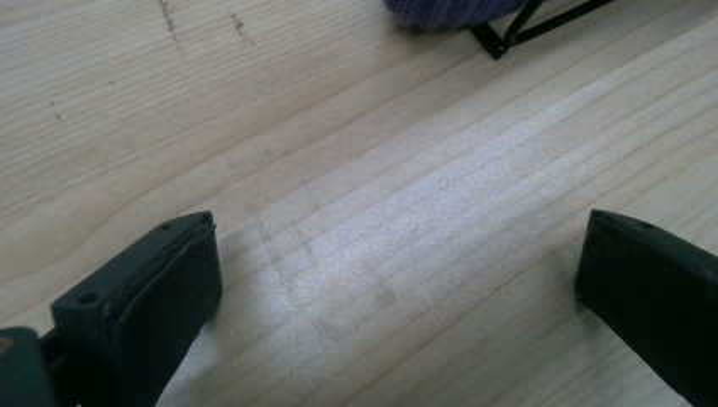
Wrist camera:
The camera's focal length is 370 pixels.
The 3D distance between pixel 31,236 and pixel 43,214 comes to 7 mm.
The range from the camera to pixel 31,236 is 105 mm.
Pixel 627,51 sits 122 mm from the camera.
Pixel 390,41 sits 125 mm from the camera.
